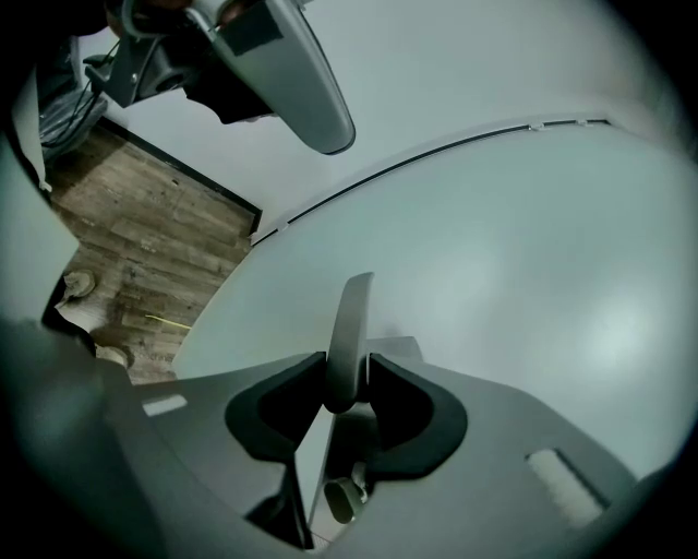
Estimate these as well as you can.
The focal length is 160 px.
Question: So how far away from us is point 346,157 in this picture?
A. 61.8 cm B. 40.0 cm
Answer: A. 61.8 cm

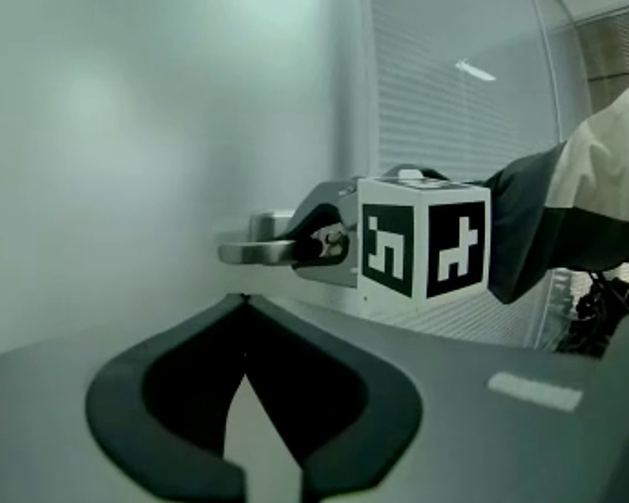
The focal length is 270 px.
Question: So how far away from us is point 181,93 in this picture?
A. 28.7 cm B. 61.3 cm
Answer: A. 28.7 cm

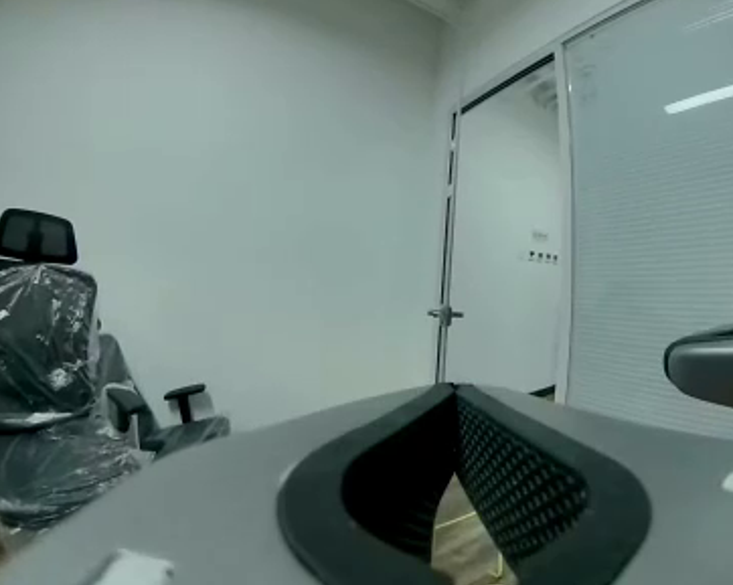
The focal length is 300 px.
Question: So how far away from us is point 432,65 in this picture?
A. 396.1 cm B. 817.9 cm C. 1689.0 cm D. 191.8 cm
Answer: D. 191.8 cm

